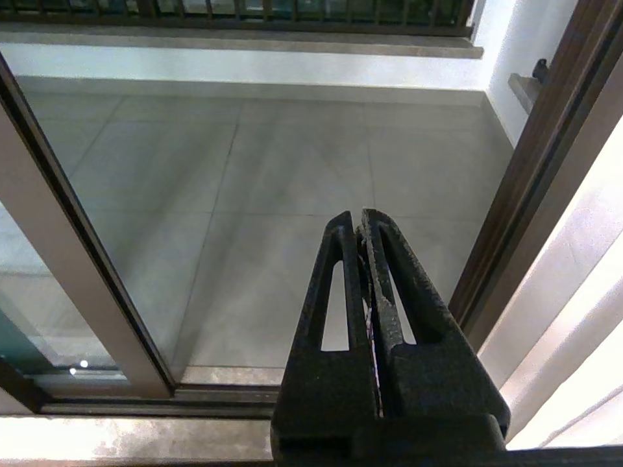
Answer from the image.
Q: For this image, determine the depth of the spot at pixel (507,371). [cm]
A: It's about 68.7 cm away.
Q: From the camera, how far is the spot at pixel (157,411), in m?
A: Maybe 1.207 m.
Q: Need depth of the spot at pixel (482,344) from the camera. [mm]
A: Roughly 741 mm.
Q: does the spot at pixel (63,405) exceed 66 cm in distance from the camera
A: Yes
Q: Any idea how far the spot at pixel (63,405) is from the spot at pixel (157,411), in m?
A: About 0.295 m, straight-line.
